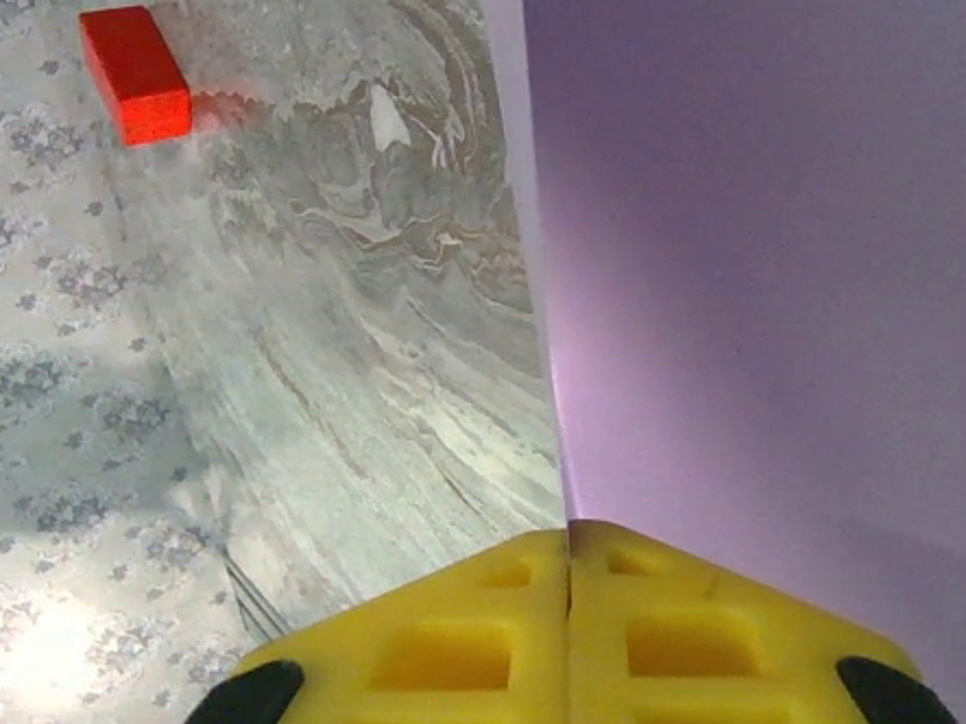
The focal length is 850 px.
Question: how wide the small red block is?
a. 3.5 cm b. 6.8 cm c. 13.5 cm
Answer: a. 3.5 cm

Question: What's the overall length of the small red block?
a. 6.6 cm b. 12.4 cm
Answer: a. 6.6 cm

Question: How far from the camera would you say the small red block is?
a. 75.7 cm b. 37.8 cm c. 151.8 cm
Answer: b. 37.8 cm

